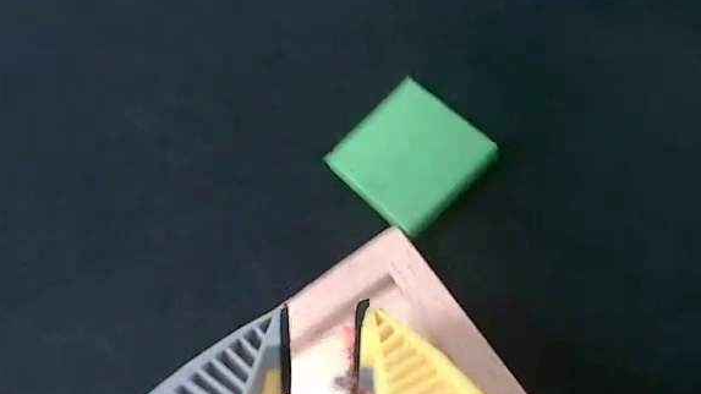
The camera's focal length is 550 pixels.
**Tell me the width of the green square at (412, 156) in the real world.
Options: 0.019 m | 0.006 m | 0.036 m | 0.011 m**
0.036 m

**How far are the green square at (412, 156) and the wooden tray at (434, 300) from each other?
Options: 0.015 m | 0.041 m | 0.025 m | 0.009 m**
0.041 m

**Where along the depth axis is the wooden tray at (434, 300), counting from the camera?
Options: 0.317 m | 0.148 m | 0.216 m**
0.148 m

